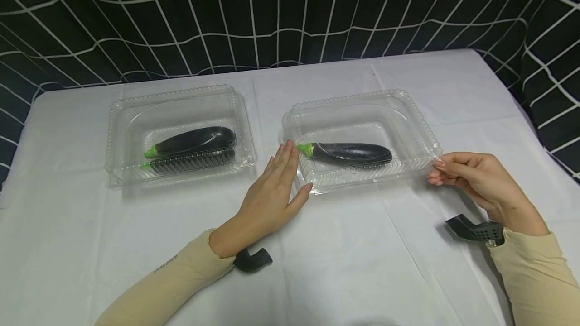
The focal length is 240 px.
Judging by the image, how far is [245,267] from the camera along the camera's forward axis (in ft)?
1.087

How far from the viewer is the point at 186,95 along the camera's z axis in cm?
39.5

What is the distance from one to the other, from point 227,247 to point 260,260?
62 mm

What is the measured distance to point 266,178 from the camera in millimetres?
336

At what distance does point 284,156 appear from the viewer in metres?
0.362

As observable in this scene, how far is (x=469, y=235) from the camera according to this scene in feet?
1.098

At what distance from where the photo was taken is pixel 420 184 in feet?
1.346

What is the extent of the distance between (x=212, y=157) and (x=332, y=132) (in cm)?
23.1

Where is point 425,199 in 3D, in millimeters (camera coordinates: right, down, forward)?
(253, 67, 402)

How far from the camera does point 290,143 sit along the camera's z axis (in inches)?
14.52

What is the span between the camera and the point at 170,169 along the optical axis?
0.397 m

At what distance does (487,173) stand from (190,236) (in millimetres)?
449

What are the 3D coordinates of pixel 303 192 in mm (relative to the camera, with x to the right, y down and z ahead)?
(37, 44, 331)

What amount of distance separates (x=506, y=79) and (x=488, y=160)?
381 mm

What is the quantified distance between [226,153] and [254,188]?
0.100 metres

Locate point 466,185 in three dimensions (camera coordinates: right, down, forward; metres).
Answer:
(0.296, 0.037, 0.369)

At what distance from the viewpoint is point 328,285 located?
0.347m

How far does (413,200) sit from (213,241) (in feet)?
1.095
